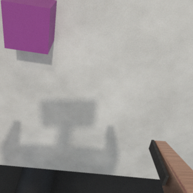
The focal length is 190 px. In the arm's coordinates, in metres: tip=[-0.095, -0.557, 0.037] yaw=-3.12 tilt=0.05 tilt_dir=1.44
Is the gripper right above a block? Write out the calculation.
Block: pixel (29, 24)
Going straight down, the gripper lands at: (72, 54)
Gap right in the image ≈ -0.028 m
Gap up in the image ≈ 0.035 m
Image right, in the arm's axes = (cos(yaw), sin(yaw)) = (cos(-3.12), sin(-3.12)) = (-1.000, -0.022)
Image up, in the arm's axes = (-sin(yaw), cos(yaw)) = (0.022, -1.000)
Move = gap right · image right + gap up · image up = -0.028 · (-1.000, -0.022) + 0.035 · (0.022, -1.000) = (0.029, -0.034) m
Goal = tip + move = (-0.095, -0.557) + (0.029, -0.034) = (-0.066, -0.591) m
Length of the move = √(0.029² + (-0.034)²) = 0.045 m
Lined up (within 0.02 m)? 0.045 ≥ 0.02, so no
